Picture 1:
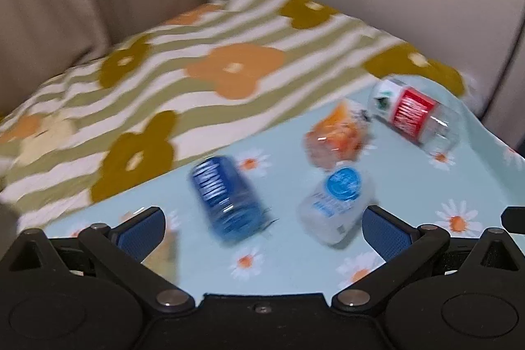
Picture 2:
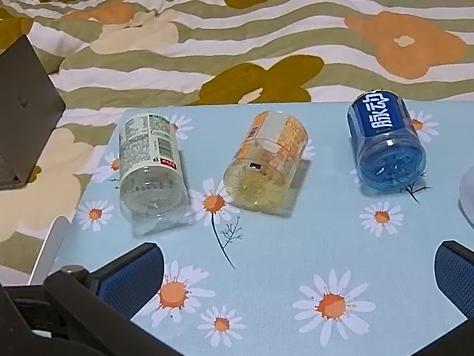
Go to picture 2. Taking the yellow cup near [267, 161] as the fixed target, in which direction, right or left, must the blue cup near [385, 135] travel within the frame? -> left
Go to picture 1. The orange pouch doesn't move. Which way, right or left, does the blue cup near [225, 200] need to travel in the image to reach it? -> right
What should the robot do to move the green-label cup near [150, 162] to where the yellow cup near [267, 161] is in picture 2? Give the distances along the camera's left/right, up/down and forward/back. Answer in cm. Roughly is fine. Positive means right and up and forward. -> (10, 0, 0)
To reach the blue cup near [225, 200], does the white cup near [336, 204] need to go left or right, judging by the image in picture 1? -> left
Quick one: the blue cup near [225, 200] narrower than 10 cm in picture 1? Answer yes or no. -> yes
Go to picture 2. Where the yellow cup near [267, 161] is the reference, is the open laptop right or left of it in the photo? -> left
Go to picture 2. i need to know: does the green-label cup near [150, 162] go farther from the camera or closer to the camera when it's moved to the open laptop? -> farther
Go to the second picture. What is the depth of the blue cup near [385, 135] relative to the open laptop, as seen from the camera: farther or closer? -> closer
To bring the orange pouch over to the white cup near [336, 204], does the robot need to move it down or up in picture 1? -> down
